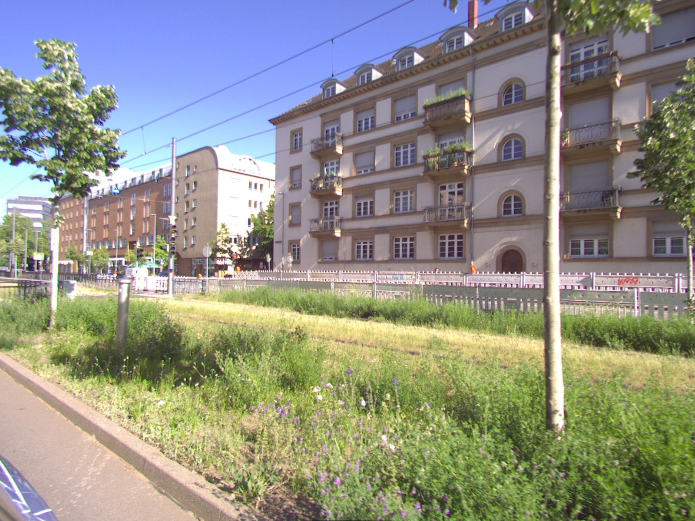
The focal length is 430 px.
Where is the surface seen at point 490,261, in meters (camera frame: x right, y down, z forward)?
(8.37, 0.04, 25.29)

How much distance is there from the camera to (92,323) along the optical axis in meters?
9.27

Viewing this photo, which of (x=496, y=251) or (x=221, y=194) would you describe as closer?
(x=496, y=251)

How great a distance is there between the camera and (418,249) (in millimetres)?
28765

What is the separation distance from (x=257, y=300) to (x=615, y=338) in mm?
14003

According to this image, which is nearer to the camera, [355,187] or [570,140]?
[570,140]

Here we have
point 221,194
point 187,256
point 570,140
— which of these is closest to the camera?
point 570,140

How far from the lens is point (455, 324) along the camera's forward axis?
11.9 m

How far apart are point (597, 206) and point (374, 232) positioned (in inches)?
570

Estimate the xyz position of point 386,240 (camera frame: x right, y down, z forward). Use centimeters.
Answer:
(275, -137, 3060)

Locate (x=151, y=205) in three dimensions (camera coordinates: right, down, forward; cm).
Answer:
(-3508, -965, 7776)

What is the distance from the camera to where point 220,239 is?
54452 millimetres

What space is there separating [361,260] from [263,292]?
1354 cm

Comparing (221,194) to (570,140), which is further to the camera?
(221,194)

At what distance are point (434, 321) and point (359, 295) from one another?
4.89 metres

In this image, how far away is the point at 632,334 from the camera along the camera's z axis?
9.23 m

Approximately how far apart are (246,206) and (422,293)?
53.5 metres

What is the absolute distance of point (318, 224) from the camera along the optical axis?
35.3 meters

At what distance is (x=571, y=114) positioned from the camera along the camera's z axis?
2458 millimetres

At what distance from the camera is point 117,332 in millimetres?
8939

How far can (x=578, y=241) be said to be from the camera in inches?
892

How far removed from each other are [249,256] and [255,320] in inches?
2133

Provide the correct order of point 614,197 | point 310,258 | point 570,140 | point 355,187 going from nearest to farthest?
point 570,140 → point 614,197 → point 355,187 → point 310,258
